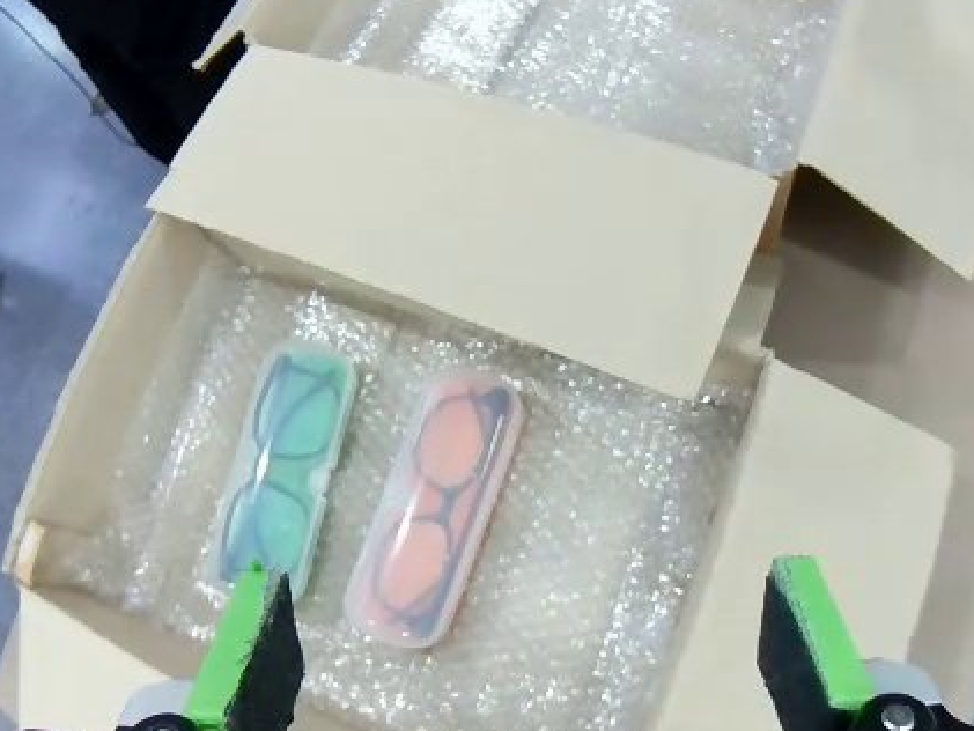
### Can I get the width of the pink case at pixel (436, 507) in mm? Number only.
66

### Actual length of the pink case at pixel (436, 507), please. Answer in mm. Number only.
170

